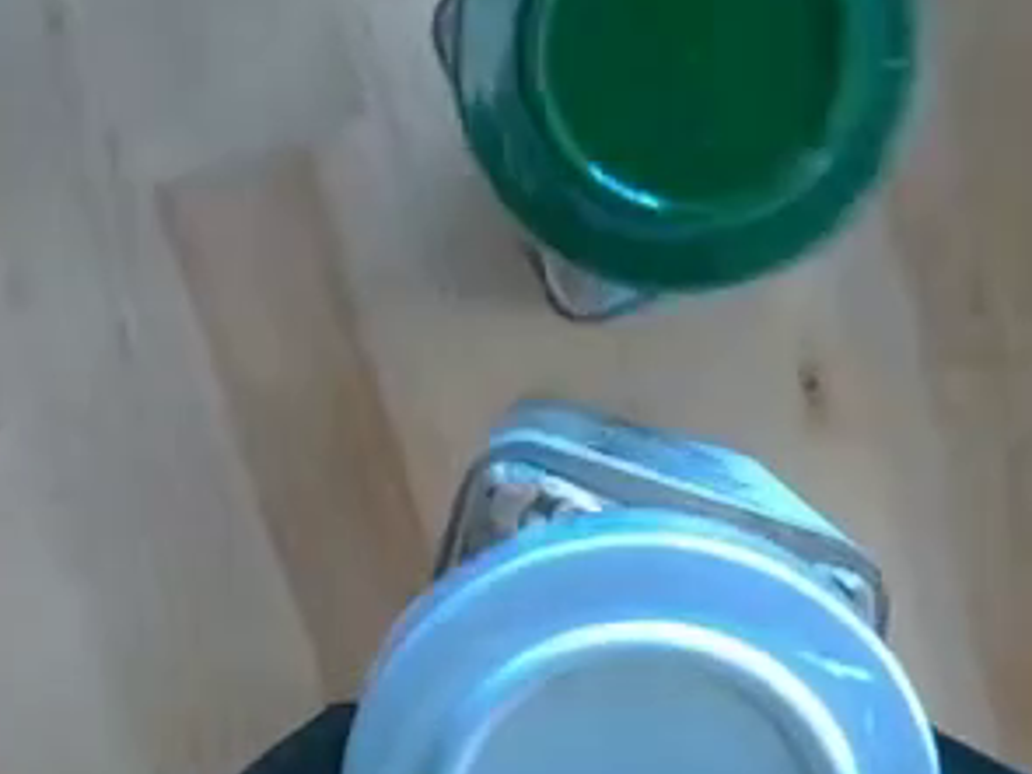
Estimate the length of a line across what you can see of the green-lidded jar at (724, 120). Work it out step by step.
Actual span: about 4.3 cm
Edges: (460, 120), (900, 120)
Apparent span = 900 - 460 = 440 px
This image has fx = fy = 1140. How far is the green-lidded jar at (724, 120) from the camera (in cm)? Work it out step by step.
Distance from the camera = focal length * actual span / apparent span = 1140 * 4.3 / 440 = 11.1 cm
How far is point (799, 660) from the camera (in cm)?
8.0
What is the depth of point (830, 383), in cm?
22.0
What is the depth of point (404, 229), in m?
0.21
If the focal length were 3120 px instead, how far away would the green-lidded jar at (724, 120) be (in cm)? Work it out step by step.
Distance from the camera = focal length * actual span / apparent span = 3120 * 4.3 / 440 = 30.5 cm
